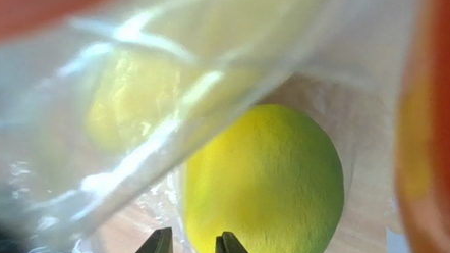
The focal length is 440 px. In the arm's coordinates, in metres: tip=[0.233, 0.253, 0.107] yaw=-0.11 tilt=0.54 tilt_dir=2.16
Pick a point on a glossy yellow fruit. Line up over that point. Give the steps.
Glossy yellow fruit: at (263, 186)
Spot straight below the gripper: (233, 179)
Offset right in the image ≈ 0.012 m
Offset up in the image ≈ -0.002 m
Image right, in the arm's axes = (cos(yaw), sin(yaw)) = (cos(-0.11), sin(-0.11)) = (0.994, -0.110)
Image up, in the arm's axes = (-sin(yaw), cos(yaw)) = (0.110, 0.994)
Move = offset right × image right + offset up × image up = 0.012 × (0.994, -0.110) + (-0.002) × (0.110, 0.994) = (0.012, -0.003) m
Goal = tip + move = (0.233, 0.253) + (0.012, -0.003) = (0.245, 0.250) m
Distance to move = √(0.012² + (-0.003)²) = 0.012 m
Lined up before the move (within 0.02 m)? 0.012 < 0.02, so yes
